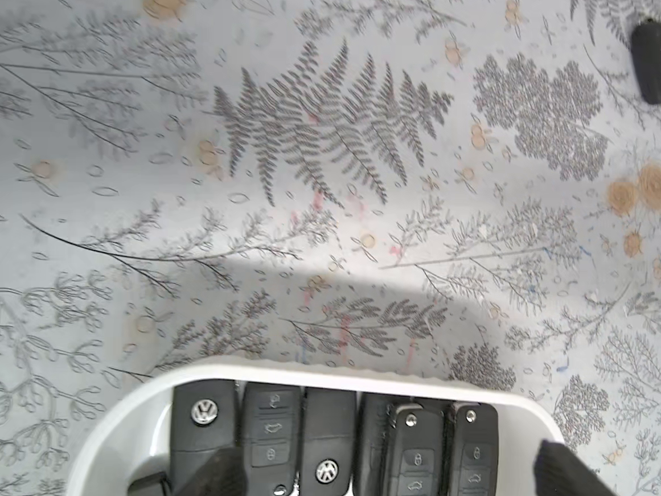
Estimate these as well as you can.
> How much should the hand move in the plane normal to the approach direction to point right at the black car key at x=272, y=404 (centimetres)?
6.2 centimetres left, 8.4 centimetres down.
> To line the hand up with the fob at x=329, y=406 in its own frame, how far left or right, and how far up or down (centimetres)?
3.2 centimetres left, 9.5 centimetres down.
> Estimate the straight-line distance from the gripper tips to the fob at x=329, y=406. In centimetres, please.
14.2 centimetres.
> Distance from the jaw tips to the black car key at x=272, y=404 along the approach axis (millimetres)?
92 millimetres.
